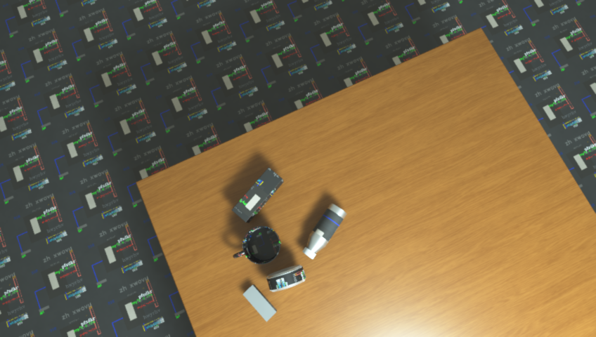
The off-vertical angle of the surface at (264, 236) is 90°.
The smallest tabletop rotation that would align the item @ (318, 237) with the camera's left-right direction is 55°.
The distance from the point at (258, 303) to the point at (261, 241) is 5.5 inches.
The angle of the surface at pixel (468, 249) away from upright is 90°.
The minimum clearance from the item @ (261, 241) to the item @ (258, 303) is 2.1 inches.
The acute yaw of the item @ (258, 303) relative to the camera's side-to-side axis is 47°.
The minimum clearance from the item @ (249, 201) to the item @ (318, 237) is 4.9 inches.
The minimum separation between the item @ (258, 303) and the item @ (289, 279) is 1.1 inches.
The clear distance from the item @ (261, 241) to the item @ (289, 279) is 1.1 inches.
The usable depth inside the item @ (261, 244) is 2.6 inches.
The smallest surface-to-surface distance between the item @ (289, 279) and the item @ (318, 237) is 1.0 inches.
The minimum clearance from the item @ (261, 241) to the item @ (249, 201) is 0.9 inches.
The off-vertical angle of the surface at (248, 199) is 90°.
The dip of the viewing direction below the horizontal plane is 80°.
